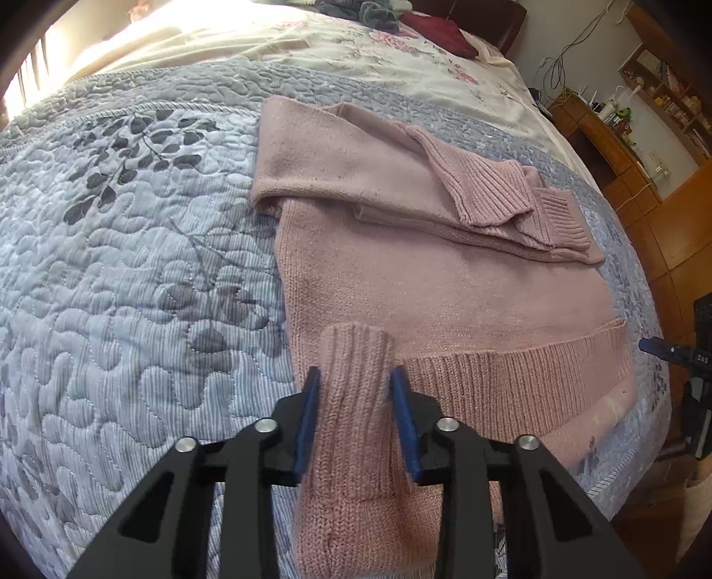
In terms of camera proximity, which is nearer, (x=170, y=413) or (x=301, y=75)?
(x=170, y=413)

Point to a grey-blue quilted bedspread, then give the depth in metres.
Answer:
(133, 276), 0.123 metres

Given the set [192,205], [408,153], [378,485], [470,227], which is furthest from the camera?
[408,153]

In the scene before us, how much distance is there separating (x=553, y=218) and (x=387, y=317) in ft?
1.10

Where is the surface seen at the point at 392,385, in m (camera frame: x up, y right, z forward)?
(-0.037, 0.017, 0.119)

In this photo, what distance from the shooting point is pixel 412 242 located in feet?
0.70

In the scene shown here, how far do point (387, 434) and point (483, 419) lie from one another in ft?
0.25

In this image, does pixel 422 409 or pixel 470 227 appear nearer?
pixel 422 409

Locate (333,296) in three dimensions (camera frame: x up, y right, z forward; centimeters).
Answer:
(0.4, -1.4, 16.3)

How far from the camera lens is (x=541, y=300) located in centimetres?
24.1

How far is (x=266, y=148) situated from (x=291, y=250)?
10.6 centimetres

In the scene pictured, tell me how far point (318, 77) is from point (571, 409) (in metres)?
0.52

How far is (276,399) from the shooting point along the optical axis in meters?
0.13

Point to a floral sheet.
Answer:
(347, 58)

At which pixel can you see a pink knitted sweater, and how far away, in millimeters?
[445,276], 207 millimeters

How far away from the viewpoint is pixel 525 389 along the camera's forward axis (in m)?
0.18

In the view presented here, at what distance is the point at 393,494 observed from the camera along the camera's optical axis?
0.11 meters

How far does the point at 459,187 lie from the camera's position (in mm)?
228

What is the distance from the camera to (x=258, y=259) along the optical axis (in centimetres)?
16.6

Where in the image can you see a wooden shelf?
(668,89)

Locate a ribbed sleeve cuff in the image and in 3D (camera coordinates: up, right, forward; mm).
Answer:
(353, 356), at (-26, -1, 134)

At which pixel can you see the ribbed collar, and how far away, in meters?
(481, 182), 0.257 meters

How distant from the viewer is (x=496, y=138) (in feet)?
1.32
